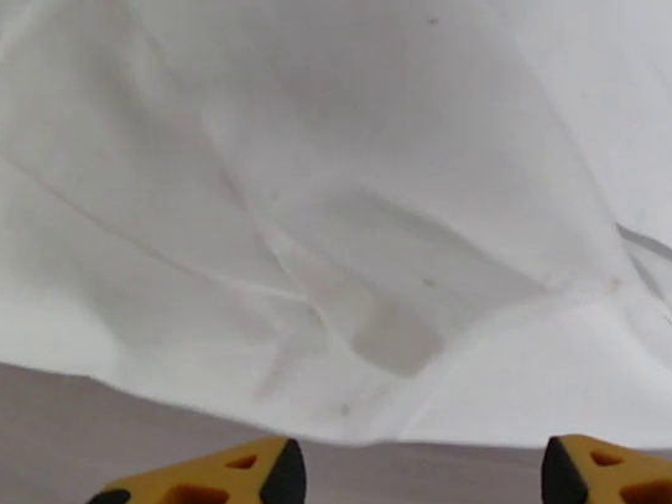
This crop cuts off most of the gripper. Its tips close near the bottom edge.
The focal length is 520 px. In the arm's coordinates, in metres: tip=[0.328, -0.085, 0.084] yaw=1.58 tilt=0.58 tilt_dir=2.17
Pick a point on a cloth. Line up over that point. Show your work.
Cloth: at (401, 145)
Spot straight below the gripper: (294, 340)
Gap right in the picture ~ 0.037 m
Gap up in the picture ~ 0.058 m
Picture right, in the arm's axes = (cos(yaw), sin(yaw)) = (cos(1.58), sin(1.58)) = (-0.009, 1.000)
Picture up, in the arm's axes = (-sin(yaw), cos(yaw)) = (-1.000, -0.009)
Move = gap right * picture right + gap up * picture up = 0.037 * (-0.009, 1.000) + 0.058 * (-1.000, -0.009) = (-0.058, 0.036) m
New position = tip + move = (0.328, -0.085) + (-0.058, 0.036) = (0.270, -0.049) m
Length of the move = sqrt((-0.058)**2 + 0.036**2) = 0.068 m
Lined up before the move (within 0.02 m)? 0.068 >= 0.02, so no
